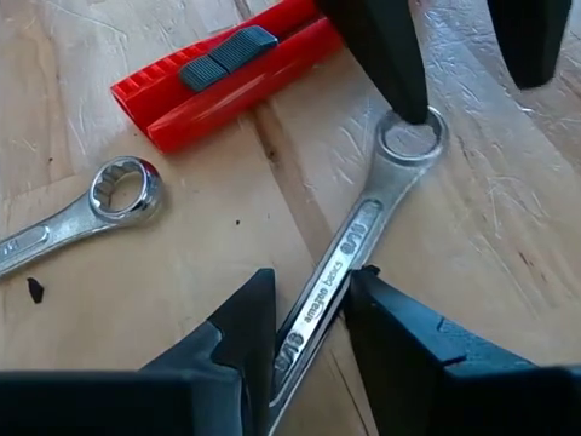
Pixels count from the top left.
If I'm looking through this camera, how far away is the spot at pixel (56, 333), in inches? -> 4.2
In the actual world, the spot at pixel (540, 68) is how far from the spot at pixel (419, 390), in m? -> 0.108
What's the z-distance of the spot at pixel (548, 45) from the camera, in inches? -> 4.6
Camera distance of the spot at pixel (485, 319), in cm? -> 10.5
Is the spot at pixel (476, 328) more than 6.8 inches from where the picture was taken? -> No
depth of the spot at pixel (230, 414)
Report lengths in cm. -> 5.2
